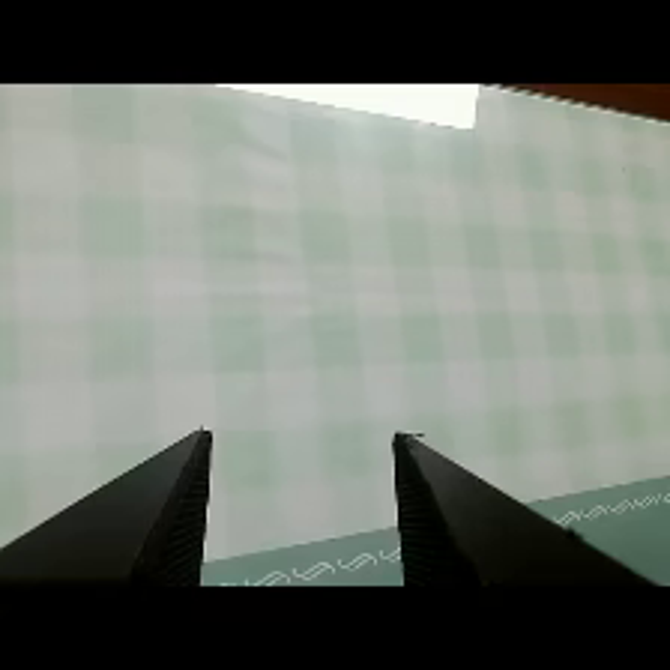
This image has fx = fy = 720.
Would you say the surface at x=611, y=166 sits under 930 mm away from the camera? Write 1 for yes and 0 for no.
1
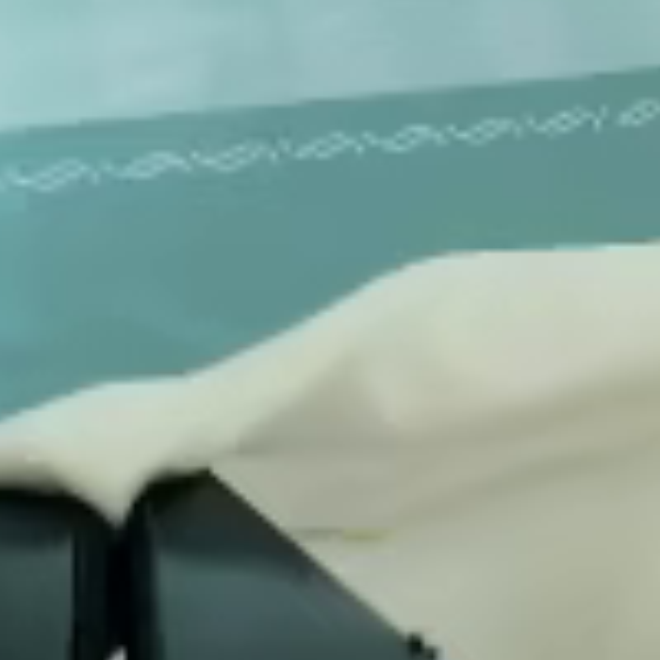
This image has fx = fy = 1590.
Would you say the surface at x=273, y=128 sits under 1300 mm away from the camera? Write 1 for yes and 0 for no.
1
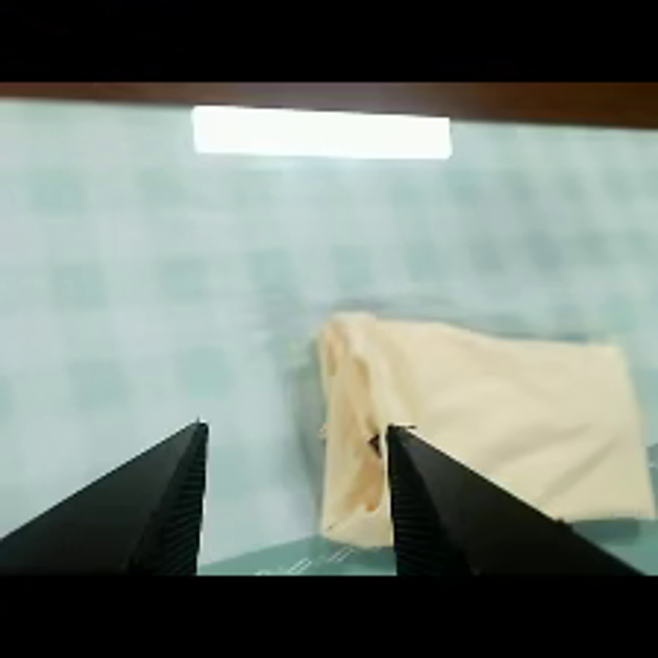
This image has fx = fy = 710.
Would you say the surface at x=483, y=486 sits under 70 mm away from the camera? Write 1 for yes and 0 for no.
0
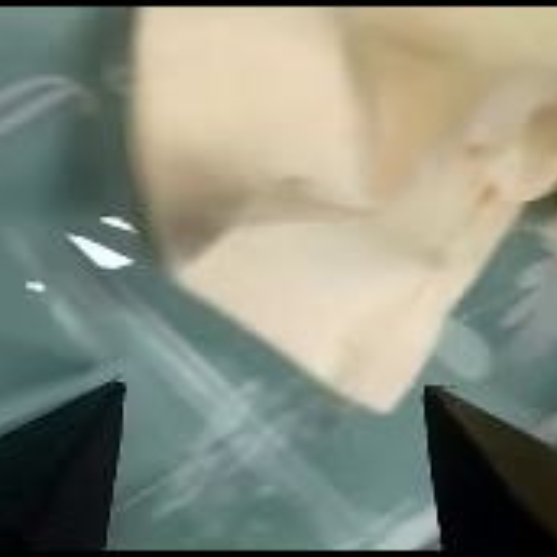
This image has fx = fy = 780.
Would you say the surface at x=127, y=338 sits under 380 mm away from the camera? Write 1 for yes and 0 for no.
1
